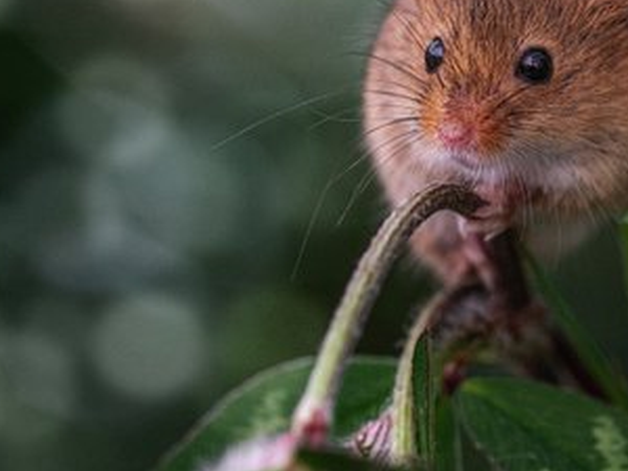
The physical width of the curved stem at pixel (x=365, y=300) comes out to 0.2 centimeters.
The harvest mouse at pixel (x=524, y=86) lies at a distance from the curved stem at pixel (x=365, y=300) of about 4.4 centimeters.
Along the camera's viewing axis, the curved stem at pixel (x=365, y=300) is 22.8 centimeters out.
